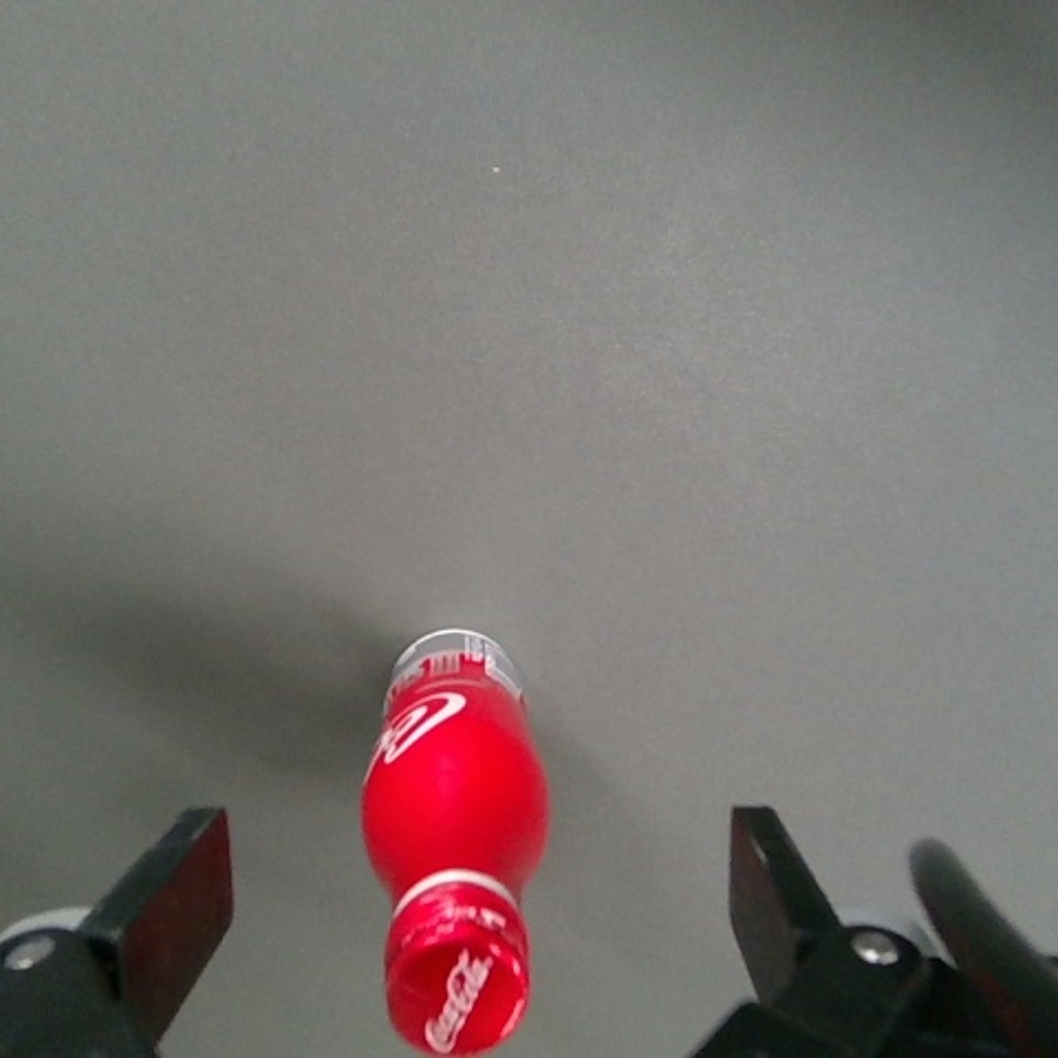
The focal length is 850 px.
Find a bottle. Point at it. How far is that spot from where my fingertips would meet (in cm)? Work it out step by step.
Where the fingertips would meet: at (470, 822), depth ≈ 15.5 cm
Bottle: at (452, 796), depth ≈ 19.7 cm
Forward = object depth − fingertip depth = 19.7 − 15.5 = 4.2 cm
Right of the fingertips ≈ -0.7 cm
Down from the fingertips ≈ 0.9 cm
Straight-line distance = √(forward² + right² + down²) = √(4.2² + (-0.7)² + 0.9²) = 4.4 cm
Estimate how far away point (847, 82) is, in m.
0.325
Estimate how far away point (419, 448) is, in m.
0.327
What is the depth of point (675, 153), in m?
0.322
